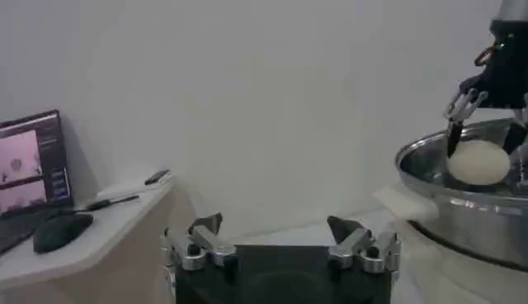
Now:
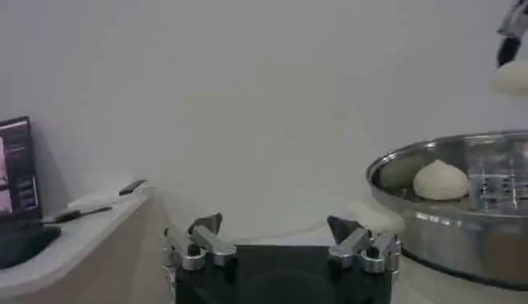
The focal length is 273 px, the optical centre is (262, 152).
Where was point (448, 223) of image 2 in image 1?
[485, 208]
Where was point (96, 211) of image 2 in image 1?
[125, 199]
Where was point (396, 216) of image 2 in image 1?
[428, 202]
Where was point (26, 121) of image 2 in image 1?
[56, 115]
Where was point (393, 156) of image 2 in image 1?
[423, 142]
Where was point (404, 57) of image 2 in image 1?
[432, 38]
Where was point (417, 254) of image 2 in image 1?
[451, 241]
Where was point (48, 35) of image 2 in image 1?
[73, 30]
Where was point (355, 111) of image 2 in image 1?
[379, 97]
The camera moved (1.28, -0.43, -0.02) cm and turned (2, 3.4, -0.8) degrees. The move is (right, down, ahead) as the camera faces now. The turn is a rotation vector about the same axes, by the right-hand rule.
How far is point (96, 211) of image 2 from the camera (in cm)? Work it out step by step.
In image 1: (125, 199)
Lens distortion: small
With the camera's turn undone = (125, 199) rotated by (-2, -3.4, 0.8) degrees = (102, 208)
Parallax in x = 102 − 96 = 6 px, too small to triangulate
Depth ≈ 58.1 cm
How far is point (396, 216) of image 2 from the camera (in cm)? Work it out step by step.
In image 1: (428, 202)
Lens distortion: small
With the camera's turn undone = (428, 202) rotated by (-2, -3.4, 0.8) degrees = (407, 212)
Parallax in x = 407 − 396 = 11 px
Pixels from centre = 407 − 262 = 145 px
Depth = (focal length × move right − pixels from centre × move ahead) ÷ parallax = (273 × 1.28 − 145 × (-0.02)) ÷ 11 = (349.44 − (-2.9)) ÷ 11 = 352.34 ÷ 11 = 32.0 cm
